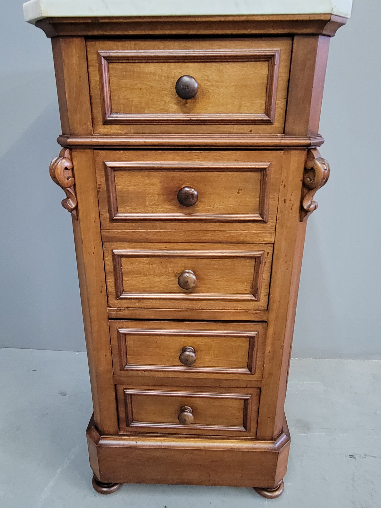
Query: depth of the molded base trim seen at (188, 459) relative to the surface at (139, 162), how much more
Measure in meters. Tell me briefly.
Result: Roughly 0.169 meters farther from the camera.
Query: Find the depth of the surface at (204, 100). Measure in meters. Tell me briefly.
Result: Roughly 0.753 meters.
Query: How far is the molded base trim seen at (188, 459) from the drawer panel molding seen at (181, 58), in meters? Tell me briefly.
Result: They're about 0.674 meters apart.
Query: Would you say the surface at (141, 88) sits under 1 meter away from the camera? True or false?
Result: true
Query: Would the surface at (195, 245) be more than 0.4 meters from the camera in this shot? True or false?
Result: true
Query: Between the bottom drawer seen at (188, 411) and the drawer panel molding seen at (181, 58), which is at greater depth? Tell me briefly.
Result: The farther one is the bottom drawer.
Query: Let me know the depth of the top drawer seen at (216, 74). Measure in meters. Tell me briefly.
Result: Approximately 0.742 meters.
